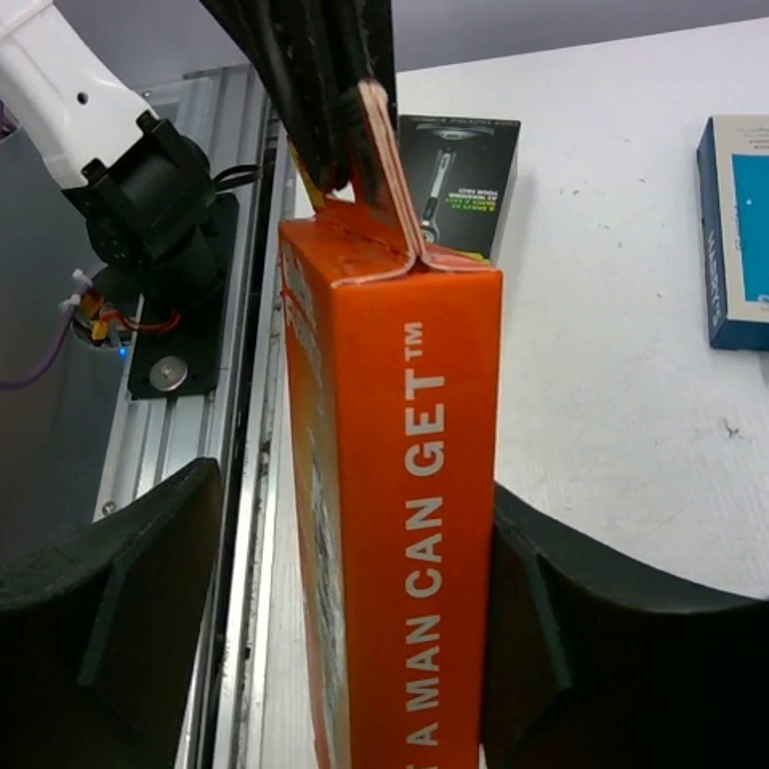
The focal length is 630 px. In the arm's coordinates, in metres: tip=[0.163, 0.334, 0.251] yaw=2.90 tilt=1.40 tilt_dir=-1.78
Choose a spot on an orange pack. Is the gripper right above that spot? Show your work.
Orange pack: pixel (390, 313)
Going straight down, the gripper lands at: (404, 632)
Error right in the image ≈ 0.024 m, ignoring height (the point only appears left of the landing spot because of the viewpoint)
Error up in the image ≈ -0.008 m, ignoring height (the point only appears above the landing spot because of the viewpoint)
Image right, in the arm's axes = (cos(yaw), sin(yaw)) = (cos(2.90), sin(2.90)) = (-0.971, 0.239)
Image up, in the arm's axes = (-sin(yaw), cos(yaw)) = (-0.239, -0.971)
Move = error right × image right + error up × image up = 0.024 × (-0.971, 0.239) + (-0.008) × (-0.239, -0.971) = (-0.021, 0.014) m
New position = tip + move = (0.163, 0.334) + (-0.021, 0.014) = (0.142, 0.348) m
Length of the move = √((-0.021)² + 0.014²) = 0.025 m
Lined up (within 0.02 m)? 0.025 ≥ 0.02, so no
